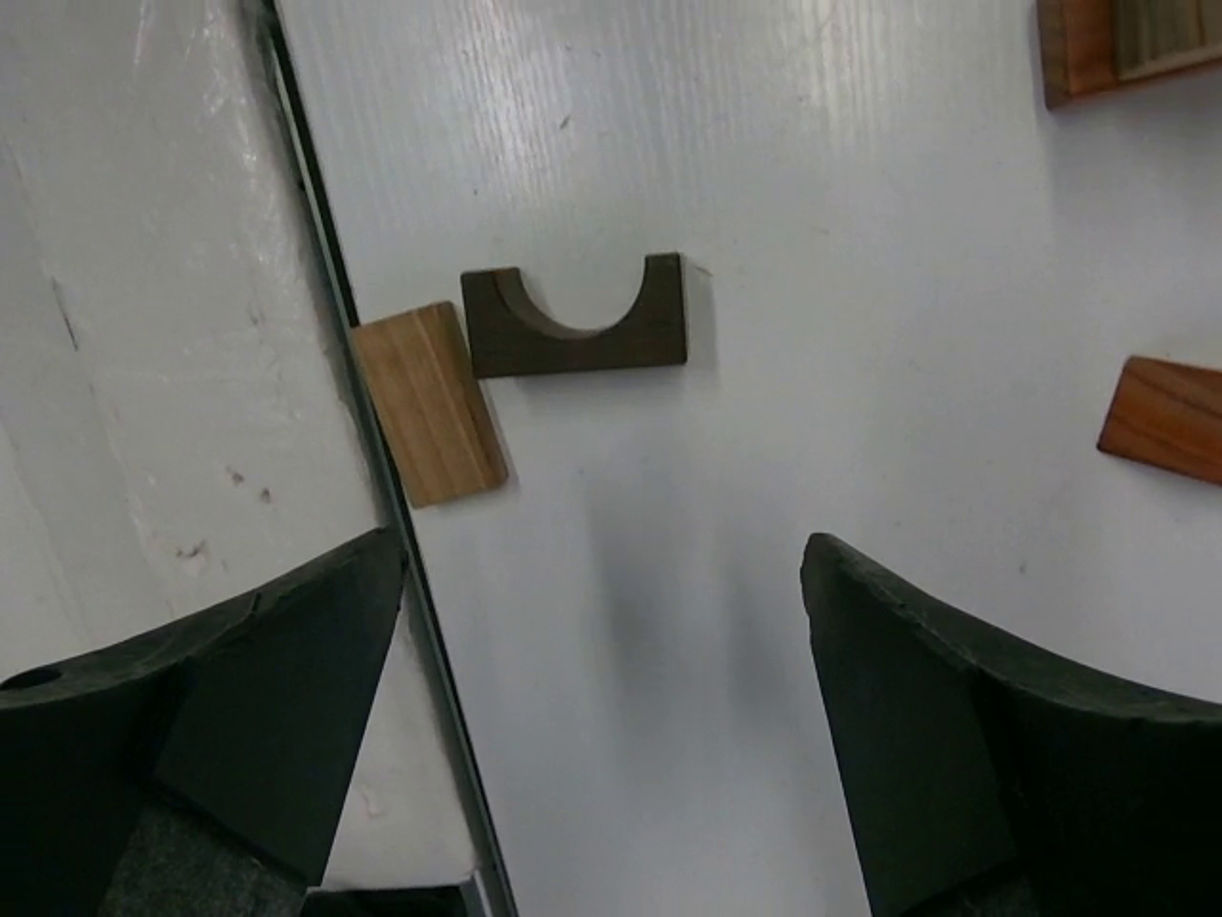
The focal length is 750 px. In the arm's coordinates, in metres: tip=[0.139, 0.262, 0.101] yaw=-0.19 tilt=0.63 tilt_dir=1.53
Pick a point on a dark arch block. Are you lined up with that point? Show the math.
Dark arch block: pixel (579, 354)
Spot straight below the gripper: (645, 440)
Error right in the picture ≈ -0.015 m
Error up in the picture ≈ 0.031 m
Picture right, in the arm's axes = (cos(yaw), sin(yaw)) = (cos(-0.19), sin(-0.19)) = (0.982, -0.189)
Picture up, in the arm's axes = (-sin(yaw), cos(yaw)) = (0.189, 0.982)
Move = error right × picture right + error up × picture up = -0.015 × (0.982, -0.189) + 0.031 × (0.189, 0.982) = (-0.009, 0.033) m
New position = tip + move = (0.139, 0.262) + (-0.009, 0.033) = (0.130, 0.295) m
Length of the move = √((-0.009)² + 0.033²) = 0.034 m
Lined up (within 0.02 m)? 0.034 ≥ 0.02, so no
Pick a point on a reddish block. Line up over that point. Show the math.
Reddish block: pixel (1165, 417)
Spot straight below the gripper: (645, 440)
Error right in the picture ≈ 0.148 m
Error up in the picture ≈ 0.012 m
Picture right, in the arm's axes = (cos(yaw), sin(yaw)) = (cos(-0.19), sin(-0.19)) = (0.982, -0.189)
Picture up, in the arm's axes = (-sin(yaw), cos(yaw)) = (0.189, 0.982)
Move = error right × picture right + error up × picture up = 0.148 × (0.982, -0.189) + 0.012 × (0.189, 0.982) = (0.148, -0.016) m
New position = tip + move = (0.139, 0.262) + (0.148, -0.016) = (0.287, 0.246) m
Length of the move = √(0.148² + (-0.016)²) = 0.149 m
Lined up already (within 0.02 m)? 0.149 ≥ 0.02, so no
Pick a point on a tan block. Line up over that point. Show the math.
Tan block: pixel (430, 402)
Spot straight below the gripper: (645, 440)
Error right in the picture ≈ -0.064 m
Error up in the picture ≈ 0.014 m
Picture right, in the arm's axes = (cos(yaw), sin(yaw)) = (cos(-0.19), sin(-0.19)) = (0.982, -0.189)
Picture up, in the arm's axes = (-sin(yaw), cos(yaw)) = (0.189, 0.982)
Move = error right × picture right + error up × picture up = -0.064 × (0.982, -0.189) + 0.014 × (0.189, 0.982) = (-0.060, 0.026) m
New position = tip + move = (0.139, 0.262) + (-0.060, 0.026) = (0.079, 0.288) m
Length of the move = √((-0.060)² + 0.026²) = 0.065 m
Lined up already (within 0.02 m)? 0.065 ≥ 0.02, so no
